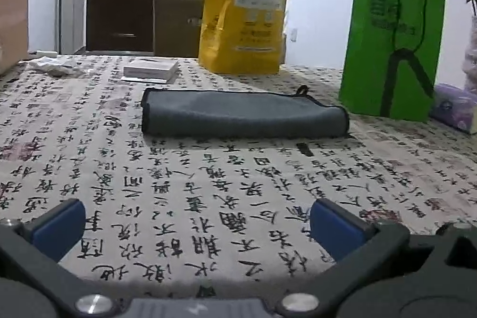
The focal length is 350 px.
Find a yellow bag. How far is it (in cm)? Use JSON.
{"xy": [243, 10], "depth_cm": 76.2}
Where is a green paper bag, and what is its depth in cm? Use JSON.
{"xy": [398, 12], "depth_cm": 54.6}
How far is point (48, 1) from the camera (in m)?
3.21
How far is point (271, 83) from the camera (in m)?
0.78
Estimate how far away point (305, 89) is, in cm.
66.9
